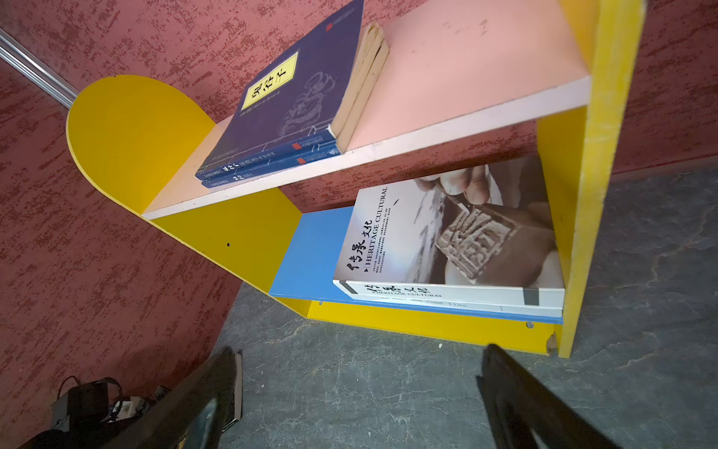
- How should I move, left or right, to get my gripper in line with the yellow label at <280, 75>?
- left
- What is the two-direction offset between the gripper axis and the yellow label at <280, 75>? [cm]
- left 7.6 centimetres / up 9.5 centimetres
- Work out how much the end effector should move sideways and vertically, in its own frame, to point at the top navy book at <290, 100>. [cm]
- left 5.7 centimetres / up 7.7 centimetres
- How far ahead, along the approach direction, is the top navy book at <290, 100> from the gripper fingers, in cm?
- around 17.2 centimetres
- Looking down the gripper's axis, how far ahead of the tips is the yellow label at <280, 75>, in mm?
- around 219 millimetres
